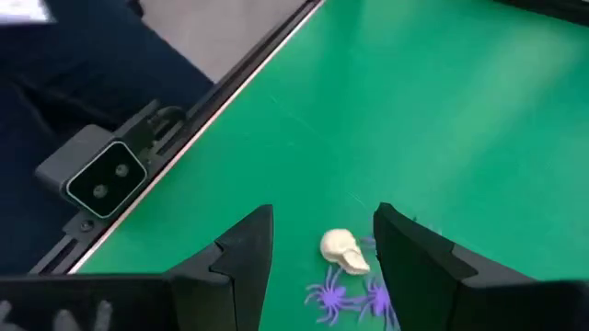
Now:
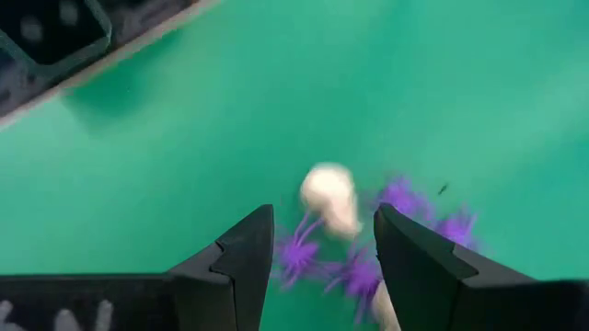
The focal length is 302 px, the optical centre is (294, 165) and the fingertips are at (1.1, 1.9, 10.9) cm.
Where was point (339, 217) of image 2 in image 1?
[352, 265]
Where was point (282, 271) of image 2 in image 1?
[326, 314]
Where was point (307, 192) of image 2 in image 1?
[325, 249]
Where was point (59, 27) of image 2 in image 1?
[116, 181]
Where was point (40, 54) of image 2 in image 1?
[103, 209]
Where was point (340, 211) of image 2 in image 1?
[352, 261]
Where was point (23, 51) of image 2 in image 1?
[93, 208]
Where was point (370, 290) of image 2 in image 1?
[389, 309]
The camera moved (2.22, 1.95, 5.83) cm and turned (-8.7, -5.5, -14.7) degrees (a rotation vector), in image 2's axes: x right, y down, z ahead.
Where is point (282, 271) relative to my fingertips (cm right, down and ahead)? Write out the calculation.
Same point in image 1: (326, 314)
Lens distortion: small
Corrected for the turn = (326, 314) rotated by (8.7, 5.5, 14.7) degrees = (321, 269)
Disparity in x = 321 - 282 = 39 px
Pixels from centre = 321 - 294 = 27 px
Depth = (focal length * move right - pixels from centre * move ahead) / disparity = (302 * 2.22 - 27 * 5.83) / 39 = (670.44 - 157.41) / 39 = 513.03 / 39 = 13.2 cm
Right of the camera = (x - centre x) * depth / focal length = (282 - 294) * 13.2 / 302 = -0.5 cm
Down from the camera = (y - centre y) * depth / focal length = (271 - 165) * 13.2 / 302 = 4.6 cm
Offset = (right, down, depth) - fingertips = (-0.5, 4.6, 13.2) - (1.1, 1.9, 10.9) = (-1.6, 2.7, 2.3) cm
Would the fingertips close on that exact spot? no
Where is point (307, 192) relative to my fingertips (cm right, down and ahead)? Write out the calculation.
Same point in image 1: (325, 249)
Lens distortion: small
Corrected for the turn = (325, 249) rotated by (8.7, 5.5, 14.7) degrees = (337, 211)
Disparity in x = 337 - 307 = 30 px
Pixels from centre = 337 - 294 = 43 px
Depth = (focal length * move right - pixels from centre * move ahead) / disparity = (302 * 2.22 - 43 * 5.83) / 30 = (670.44 - 250.69) / 30 = 419.75 / 30 = 14.0 cm
Right of the camera = (x - centre x) * depth / focal length = (307 - 294) * 14.0 / 302 = 0.6 cm
Down from the camera = (y - centre y) * depth / focal length = (192 - 165) * 14.0 / 302 = 1.3 cm
Offset = (right, down, depth) - fingertips = (0.6, 1.3, 14.0) - (1.1, 1.9, 10.9) = (-0.5, -0.6, 3.1) cm
Would the fingertips close on that exact spot? no
